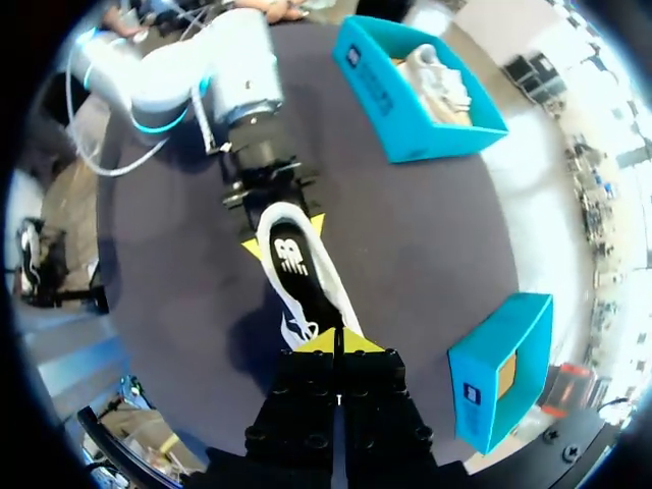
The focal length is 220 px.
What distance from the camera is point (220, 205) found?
30.5 cm

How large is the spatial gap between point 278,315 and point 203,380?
7.80 inches

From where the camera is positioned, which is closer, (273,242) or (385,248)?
(273,242)

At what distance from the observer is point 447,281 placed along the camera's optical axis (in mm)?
400

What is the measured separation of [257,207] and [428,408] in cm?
55.4

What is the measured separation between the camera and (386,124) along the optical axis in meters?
0.35

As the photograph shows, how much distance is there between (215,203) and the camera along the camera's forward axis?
304 millimetres

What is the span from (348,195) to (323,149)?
0.10 meters

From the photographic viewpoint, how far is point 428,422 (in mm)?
367

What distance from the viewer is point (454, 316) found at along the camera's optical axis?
399 mm

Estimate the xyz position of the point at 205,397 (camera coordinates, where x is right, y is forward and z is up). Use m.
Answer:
(-0.247, 0.262, -0.268)

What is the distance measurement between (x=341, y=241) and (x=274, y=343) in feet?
0.66

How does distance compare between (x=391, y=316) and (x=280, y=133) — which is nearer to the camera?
(x=280, y=133)

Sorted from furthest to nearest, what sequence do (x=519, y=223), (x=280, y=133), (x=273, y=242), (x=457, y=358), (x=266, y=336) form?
(x=519, y=223), (x=457, y=358), (x=266, y=336), (x=273, y=242), (x=280, y=133)

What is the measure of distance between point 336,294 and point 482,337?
0.36 metres

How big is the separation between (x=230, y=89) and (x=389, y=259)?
35.6cm

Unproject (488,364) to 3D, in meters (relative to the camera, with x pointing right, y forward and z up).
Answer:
(0.266, 0.278, -0.205)

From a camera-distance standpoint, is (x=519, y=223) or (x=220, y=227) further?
(x=519, y=223)

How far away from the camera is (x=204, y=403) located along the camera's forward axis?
259 mm

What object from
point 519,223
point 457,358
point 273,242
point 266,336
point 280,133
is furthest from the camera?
point 519,223

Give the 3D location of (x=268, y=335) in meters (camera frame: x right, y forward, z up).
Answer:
(-0.114, 0.308, -0.135)

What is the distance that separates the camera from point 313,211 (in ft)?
0.96

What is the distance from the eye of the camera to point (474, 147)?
391 millimetres
